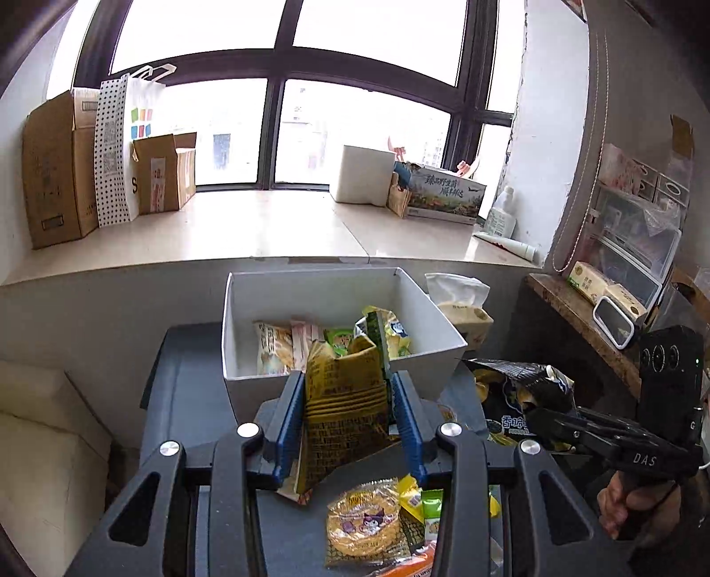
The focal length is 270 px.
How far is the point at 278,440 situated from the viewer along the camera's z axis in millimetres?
74

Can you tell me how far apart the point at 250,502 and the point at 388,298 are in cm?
46.2

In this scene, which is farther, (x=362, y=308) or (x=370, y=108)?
(x=370, y=108)

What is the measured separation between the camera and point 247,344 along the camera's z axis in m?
0.425

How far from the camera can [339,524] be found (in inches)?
8.46

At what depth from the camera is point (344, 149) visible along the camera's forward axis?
0.682m

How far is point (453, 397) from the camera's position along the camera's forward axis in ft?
1.321

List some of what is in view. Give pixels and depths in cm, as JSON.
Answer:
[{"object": "yellow snack packet", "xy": [346, 409], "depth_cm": 9.8}, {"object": "white box", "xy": [311, 284], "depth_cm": 43.7}, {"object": "round yellow pack", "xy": [364, 524], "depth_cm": 21.2}]

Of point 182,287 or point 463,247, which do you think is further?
point 463,247

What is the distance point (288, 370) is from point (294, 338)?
7.3 cm

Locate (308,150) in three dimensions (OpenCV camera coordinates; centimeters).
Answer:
(-14.6, -55.5, 84.1)

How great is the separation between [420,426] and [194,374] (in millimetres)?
389

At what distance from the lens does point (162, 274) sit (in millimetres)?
376

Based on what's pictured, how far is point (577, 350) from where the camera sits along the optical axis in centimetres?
95.8

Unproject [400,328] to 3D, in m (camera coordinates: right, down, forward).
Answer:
(0.078, 0.033, 0.416)

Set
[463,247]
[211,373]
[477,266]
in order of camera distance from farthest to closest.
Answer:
[463,247] > [477,266] > [211,373]

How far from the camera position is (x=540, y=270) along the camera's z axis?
642 mm

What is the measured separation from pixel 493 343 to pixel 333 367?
0.810 m
